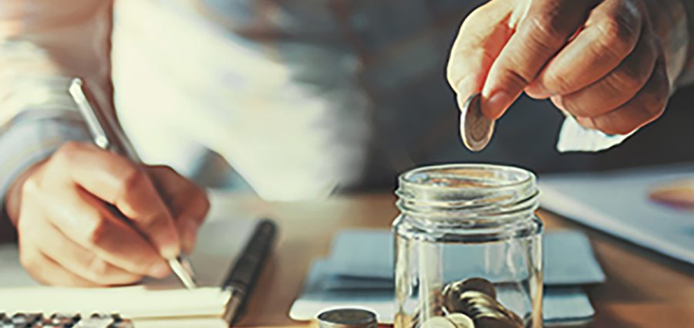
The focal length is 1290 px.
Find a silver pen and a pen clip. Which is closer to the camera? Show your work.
Silver pen: pixel (123, 147), depth ≈ 71.7 cm
Pen clip: pixel (89, 114), depth ≈ 65.2 cm
Compare the depths: 65.2 < 71.7
Answer: pen clip
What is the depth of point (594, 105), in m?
0.594
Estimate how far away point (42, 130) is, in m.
0.717
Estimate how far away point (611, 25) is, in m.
0.571
